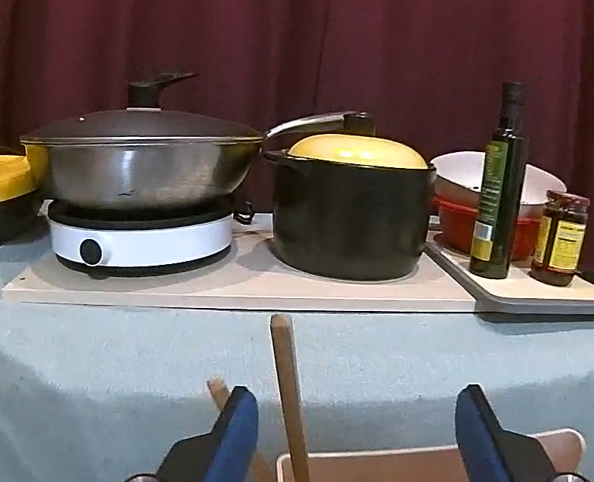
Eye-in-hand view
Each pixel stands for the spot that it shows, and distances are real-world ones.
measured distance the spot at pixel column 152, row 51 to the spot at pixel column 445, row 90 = 23.8 inches
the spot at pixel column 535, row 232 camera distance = 24.8 inches
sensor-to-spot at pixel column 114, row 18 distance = 32.9 inches
